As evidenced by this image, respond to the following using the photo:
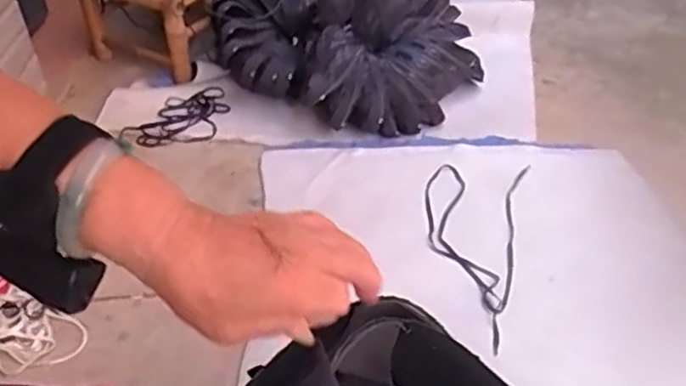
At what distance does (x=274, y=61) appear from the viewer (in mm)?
1630

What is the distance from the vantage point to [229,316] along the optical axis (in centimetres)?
34.2

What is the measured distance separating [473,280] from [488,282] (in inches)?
1.00

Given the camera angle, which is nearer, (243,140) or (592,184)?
(592,184)

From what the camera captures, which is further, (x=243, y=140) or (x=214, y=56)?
(x=214, y=56)

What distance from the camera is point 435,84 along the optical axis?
1.566 metres

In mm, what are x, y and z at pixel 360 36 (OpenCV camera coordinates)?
(40, -361, 1540)

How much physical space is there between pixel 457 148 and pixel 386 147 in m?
0.156

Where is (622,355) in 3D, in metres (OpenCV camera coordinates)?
(0.393, 0.229, 0.940)

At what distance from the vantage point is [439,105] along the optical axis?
155.1 centimetres

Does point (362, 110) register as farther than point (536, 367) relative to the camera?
Yes

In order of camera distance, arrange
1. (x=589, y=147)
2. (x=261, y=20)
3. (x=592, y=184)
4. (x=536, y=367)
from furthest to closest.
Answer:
(x=261, y=20), (x=589, y=147), (x=592, y=184), (x=536, y=367)

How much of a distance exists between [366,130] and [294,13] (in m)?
0.438

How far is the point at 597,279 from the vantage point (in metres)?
1.087

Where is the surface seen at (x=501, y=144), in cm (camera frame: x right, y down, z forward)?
(34.9, -10.7, 147.1)

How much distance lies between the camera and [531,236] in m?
1.204

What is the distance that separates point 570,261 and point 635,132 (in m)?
0.649

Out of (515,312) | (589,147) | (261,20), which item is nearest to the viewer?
(515,312)

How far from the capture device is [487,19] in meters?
1.974

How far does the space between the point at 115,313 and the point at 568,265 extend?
2.499 feet

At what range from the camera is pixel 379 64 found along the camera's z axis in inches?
59.58

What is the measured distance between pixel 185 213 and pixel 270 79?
1293 millimetres

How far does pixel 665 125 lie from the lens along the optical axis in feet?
5.450
